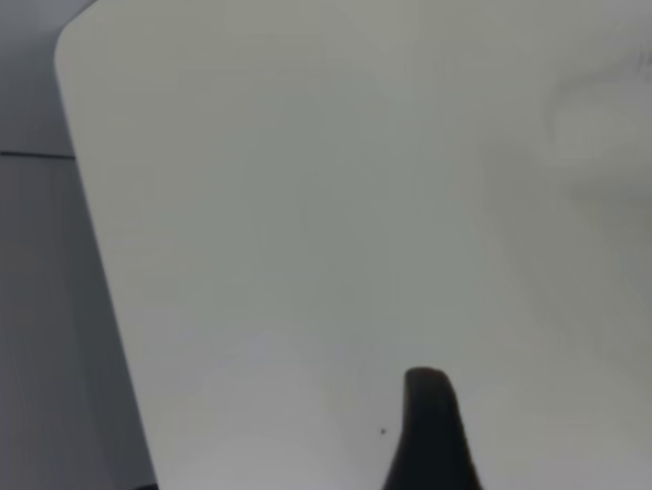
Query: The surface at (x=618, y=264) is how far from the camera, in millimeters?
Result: 364
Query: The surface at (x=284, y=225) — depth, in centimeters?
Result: 47
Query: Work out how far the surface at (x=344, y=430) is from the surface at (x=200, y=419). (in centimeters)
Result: 13
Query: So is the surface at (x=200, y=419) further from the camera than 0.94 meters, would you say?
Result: No
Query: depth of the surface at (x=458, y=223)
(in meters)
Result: 0.41
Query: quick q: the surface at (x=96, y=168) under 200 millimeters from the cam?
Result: No
